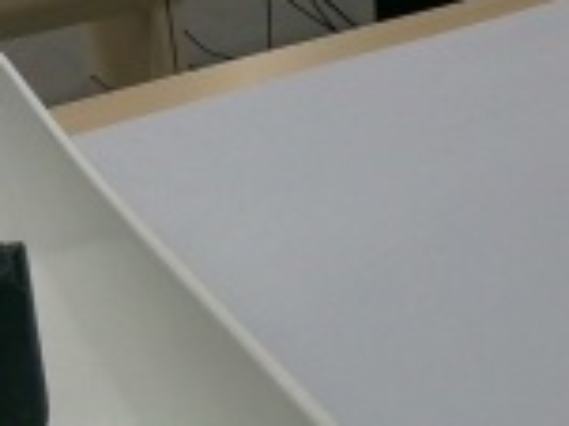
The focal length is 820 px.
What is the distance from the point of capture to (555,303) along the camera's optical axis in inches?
12.39

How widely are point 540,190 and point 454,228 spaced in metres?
0.048

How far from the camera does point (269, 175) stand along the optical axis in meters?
0.489

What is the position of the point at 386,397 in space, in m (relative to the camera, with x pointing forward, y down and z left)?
(0.300, 0.068, -0.038)

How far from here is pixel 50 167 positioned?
1.089 feet

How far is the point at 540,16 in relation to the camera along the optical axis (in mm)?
591

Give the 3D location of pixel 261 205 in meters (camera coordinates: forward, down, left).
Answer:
(0.461, -0.004, 0.011)

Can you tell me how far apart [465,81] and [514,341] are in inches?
10.30

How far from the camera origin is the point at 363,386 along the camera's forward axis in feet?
1.012

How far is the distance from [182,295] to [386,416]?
104 millimetres

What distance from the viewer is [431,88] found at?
1.738 feet

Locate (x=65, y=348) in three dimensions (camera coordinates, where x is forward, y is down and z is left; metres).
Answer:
(0.346, 0.056, 0.088)

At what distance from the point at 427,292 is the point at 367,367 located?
1.96 inches

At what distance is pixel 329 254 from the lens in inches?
15.61

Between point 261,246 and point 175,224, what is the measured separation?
0.233ft

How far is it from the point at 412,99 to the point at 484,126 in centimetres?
7.4

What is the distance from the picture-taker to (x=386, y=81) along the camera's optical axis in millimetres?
563

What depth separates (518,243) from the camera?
358 millimetres
